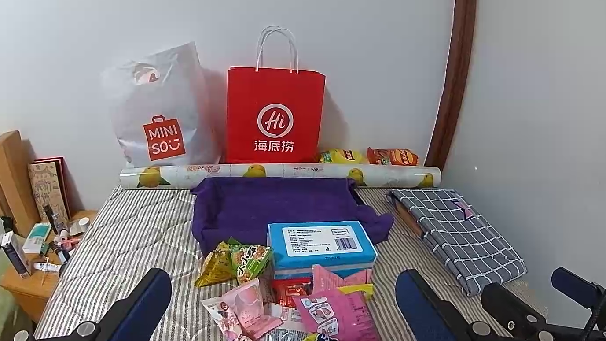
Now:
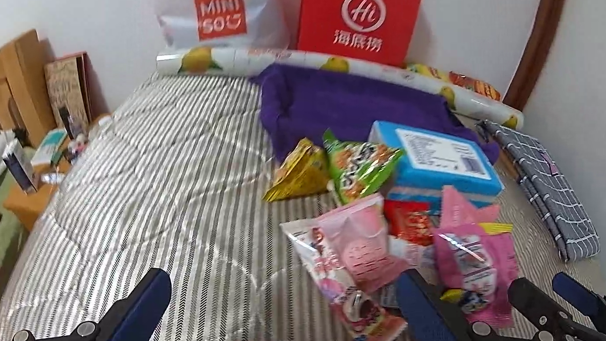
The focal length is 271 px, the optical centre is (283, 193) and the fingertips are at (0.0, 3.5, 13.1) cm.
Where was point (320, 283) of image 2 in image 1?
[224, 333]
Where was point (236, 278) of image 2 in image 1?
[178, 333]
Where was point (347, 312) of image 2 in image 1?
out of view
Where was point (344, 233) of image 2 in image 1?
[238, 303]
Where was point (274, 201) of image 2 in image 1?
[202, 286]
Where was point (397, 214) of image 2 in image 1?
[280, 288]
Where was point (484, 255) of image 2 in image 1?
[329, 309]
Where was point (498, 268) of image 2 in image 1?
[342, 317]
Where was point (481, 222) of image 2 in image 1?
[341, 286]
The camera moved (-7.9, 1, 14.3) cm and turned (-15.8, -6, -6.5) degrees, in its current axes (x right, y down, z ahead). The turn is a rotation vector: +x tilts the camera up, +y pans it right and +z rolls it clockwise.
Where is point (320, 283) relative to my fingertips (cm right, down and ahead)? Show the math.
Match in image 1: (224, 333)
Lens distortion: too large to triangulate
Depth: about 19.2 cm
Right of the camera: about 2.7 cm
Down from the camera: about 6.6 cm
Offset = (right, down, depth) - fingertips = (2.7, 6.6, 19.2) - (0.0, 3.5, 13.1) = (2.7, 3.1, 6.1) cm
Between the fingers? no
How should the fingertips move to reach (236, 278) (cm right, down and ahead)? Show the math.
Match in image 1: (178, 333)
Lens distortion: too large to triangulate
Depth: about 20.0 cm
Right of the camera: about -3.6 cm
Down from the camera: about 6.5 cm
Offset = (right, down, depth) - fingertips = (-3.6, 6.5, 20.0) - (0.0, 3.5, 13.1) = (-3.6, 3.0, 6.9) cm
Between the fingers? no
